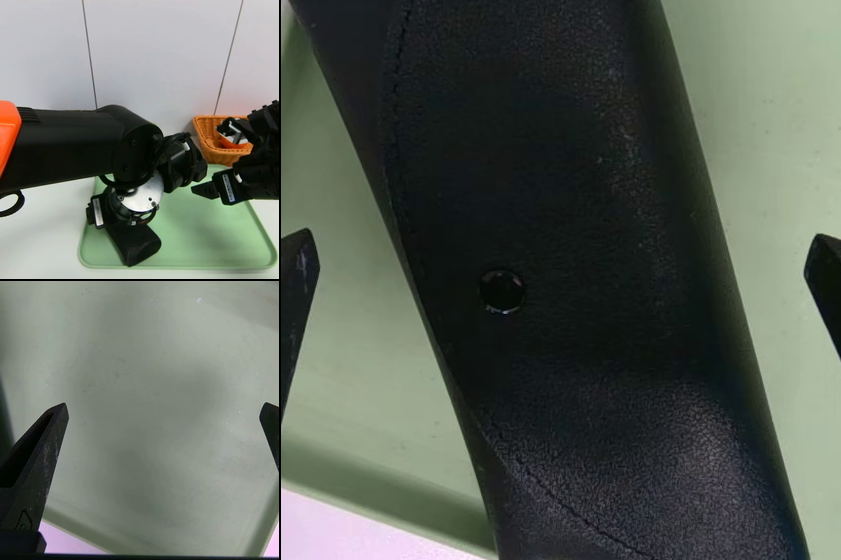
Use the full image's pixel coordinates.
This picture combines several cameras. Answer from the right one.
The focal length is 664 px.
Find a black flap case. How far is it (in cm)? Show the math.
Position in the image: (551, 244)
Opposite edges: (416, 301), (715, 205)
Size in the image = √((715 - 416)² + (301 - 205)²) = 314 px
Actual size ≈ 6.4 cm
Distance from the camera = focal length × actual size / size in the image = 664 × 6.4 / 314 = 13.5 cm
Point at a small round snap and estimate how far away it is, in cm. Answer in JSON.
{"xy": [501, 290], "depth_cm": 13.3}
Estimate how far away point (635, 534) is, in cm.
14.5
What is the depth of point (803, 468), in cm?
18.3
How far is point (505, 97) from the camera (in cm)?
12.5
